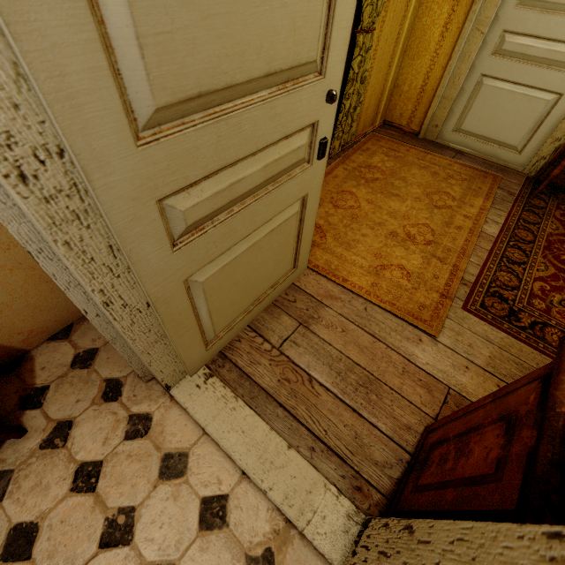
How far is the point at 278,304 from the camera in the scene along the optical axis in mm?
1989

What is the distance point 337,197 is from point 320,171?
1380mm

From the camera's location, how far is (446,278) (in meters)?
2.21

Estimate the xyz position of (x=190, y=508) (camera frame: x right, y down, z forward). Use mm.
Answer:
(-413, 1011, 1266)

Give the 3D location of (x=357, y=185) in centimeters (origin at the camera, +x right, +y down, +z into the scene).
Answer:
(79, -102, 297)

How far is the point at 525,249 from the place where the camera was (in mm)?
2494

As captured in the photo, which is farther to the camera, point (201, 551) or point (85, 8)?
point (201, 551)

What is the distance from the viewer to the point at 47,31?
18.8 inches

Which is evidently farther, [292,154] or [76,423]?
[76,423]

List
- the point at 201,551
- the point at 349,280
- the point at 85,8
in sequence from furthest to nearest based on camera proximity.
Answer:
the point at 349,280, the point at 201,551, the point at 85,8

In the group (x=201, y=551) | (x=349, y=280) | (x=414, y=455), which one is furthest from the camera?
(x=349, y=280)

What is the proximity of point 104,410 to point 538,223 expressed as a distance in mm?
3861

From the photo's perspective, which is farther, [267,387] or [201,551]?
[267,387]

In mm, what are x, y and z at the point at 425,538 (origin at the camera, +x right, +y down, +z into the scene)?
(376, 676, 745)

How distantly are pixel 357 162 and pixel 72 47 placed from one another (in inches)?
125

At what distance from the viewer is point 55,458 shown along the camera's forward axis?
4.44 ft

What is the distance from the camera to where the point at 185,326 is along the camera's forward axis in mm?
1279

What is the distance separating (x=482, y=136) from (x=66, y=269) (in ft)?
14.5

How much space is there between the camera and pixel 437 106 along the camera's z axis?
11.6ft

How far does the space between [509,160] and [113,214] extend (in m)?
4.40

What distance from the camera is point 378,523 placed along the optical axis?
109 cm

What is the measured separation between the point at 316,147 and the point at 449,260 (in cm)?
164

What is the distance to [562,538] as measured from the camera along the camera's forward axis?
0.42 metres
